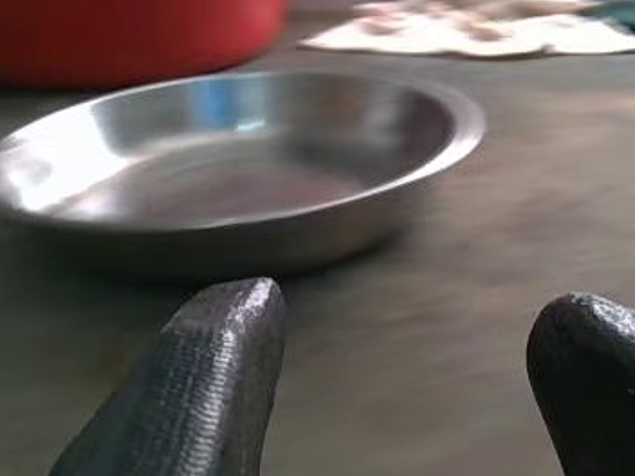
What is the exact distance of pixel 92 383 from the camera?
18.5 centimetres

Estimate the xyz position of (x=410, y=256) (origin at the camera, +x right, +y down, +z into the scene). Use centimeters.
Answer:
(3.0, 0.6, 23.2)

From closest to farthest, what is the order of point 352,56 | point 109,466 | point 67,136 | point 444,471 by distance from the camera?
point 109,466, point 444,471, point 67,136, point 352,56

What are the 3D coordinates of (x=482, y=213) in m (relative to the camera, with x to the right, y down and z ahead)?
(0.059, -0.009, 0.259)

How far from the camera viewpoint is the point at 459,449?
6.06 inches

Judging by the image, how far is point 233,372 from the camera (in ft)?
0.242

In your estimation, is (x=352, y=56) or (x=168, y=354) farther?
(x=352, y=56)

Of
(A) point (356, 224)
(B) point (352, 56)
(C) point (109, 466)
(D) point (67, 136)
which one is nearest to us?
(C) point (109, 466)

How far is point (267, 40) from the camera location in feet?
1.715

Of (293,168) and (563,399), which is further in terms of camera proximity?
(293,168)

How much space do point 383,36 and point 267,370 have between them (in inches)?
19.13

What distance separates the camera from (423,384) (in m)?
0.175

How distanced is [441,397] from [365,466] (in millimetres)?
28

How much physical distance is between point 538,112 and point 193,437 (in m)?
0.335

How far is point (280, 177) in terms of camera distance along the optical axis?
0.292 m

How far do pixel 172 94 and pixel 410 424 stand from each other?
0.660ft

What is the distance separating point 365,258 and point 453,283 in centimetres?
3.1

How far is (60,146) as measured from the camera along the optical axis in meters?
0.281

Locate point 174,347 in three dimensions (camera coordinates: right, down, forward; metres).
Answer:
(-0.015, 0.011, 0.076)

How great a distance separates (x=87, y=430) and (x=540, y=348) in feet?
0.200

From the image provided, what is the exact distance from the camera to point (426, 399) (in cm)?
17.0

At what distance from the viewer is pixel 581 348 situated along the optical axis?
0.279 ft

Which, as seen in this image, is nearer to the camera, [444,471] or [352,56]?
[444,471]
